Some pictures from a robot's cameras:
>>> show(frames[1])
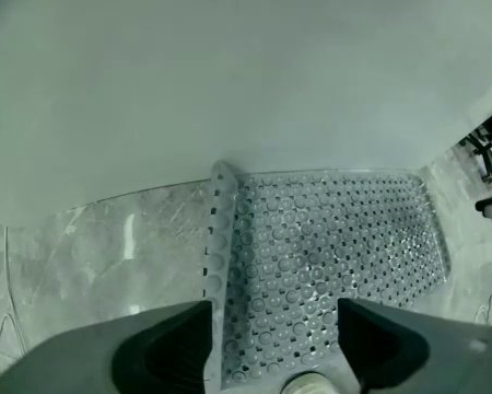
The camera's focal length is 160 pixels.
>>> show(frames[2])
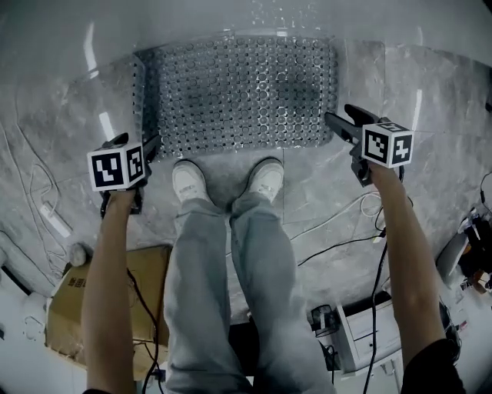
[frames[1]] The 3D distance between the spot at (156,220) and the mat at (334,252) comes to 34 cm.
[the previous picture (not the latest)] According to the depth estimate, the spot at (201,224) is 29 cm from the camera.
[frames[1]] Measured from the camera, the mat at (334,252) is 26 cm away.
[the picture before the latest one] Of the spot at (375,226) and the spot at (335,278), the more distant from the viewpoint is the spot at (375,226).
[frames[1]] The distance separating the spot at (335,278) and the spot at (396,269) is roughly 16 cm.
